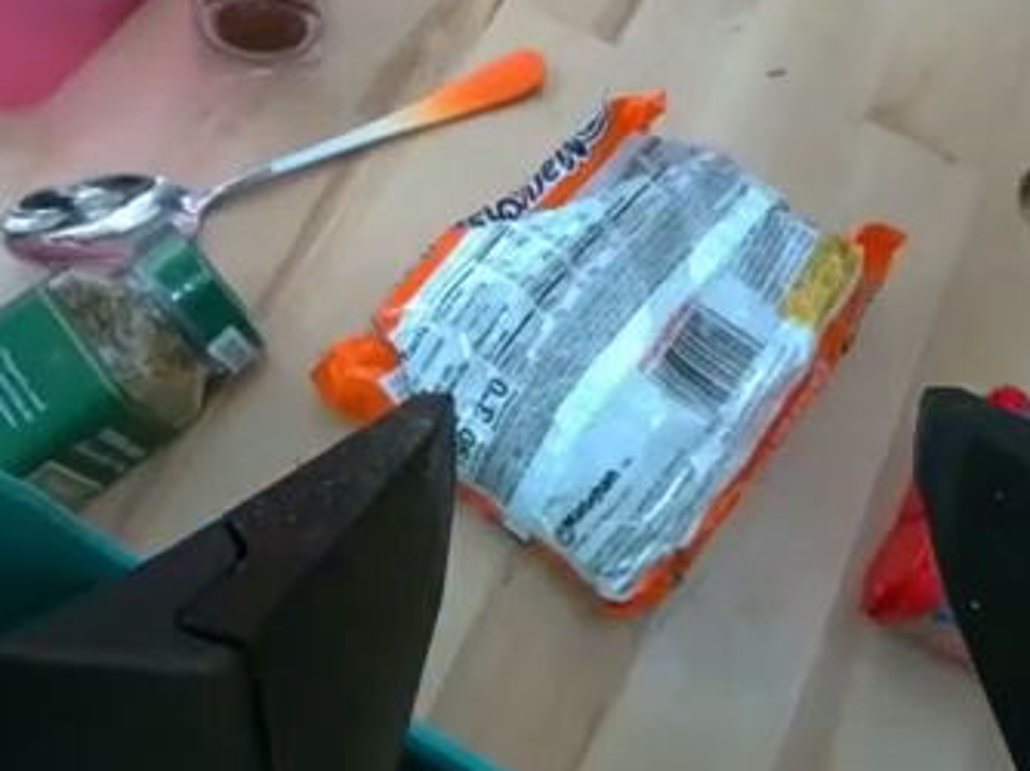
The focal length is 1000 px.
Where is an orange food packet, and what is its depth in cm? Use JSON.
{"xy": [630, 309], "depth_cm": 26.6}
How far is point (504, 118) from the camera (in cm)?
33.2
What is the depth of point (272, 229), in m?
0.310
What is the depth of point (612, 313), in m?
0.265
